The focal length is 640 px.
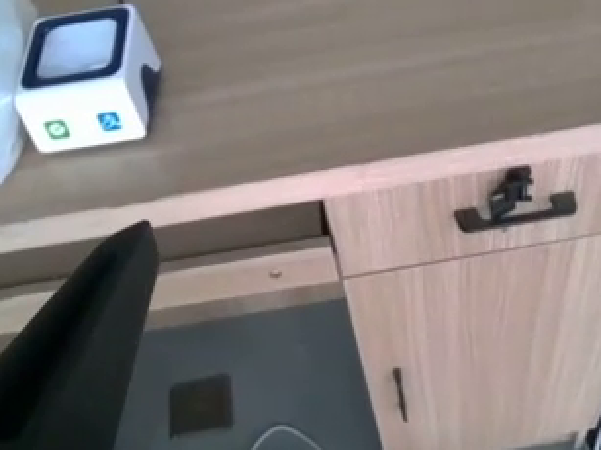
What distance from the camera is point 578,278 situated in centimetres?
65.4

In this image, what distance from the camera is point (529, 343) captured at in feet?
2.448

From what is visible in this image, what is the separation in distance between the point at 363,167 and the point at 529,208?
0.166 metres

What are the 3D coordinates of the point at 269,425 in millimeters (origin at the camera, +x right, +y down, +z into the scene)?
(-54, 361, 1140)

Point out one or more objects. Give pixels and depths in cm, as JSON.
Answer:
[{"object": "black handle", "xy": [537, 212], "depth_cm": 55.1}]

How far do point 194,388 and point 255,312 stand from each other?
0.638ft

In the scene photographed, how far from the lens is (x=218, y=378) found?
1.215m

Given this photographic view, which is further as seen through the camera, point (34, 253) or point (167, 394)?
point (167, 394)

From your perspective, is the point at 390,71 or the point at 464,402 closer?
the point at 390,71

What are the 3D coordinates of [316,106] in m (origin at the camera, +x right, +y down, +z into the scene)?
(0.015, -0.101, 0.563)

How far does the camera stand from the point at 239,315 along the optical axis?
1301mm

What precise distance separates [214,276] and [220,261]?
18mm

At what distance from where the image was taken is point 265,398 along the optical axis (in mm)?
1175

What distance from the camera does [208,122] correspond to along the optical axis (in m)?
0.575

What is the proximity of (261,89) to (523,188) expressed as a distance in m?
0.248

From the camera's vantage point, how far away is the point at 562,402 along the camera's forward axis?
0.884 metres

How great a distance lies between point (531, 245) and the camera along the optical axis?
0.603 m
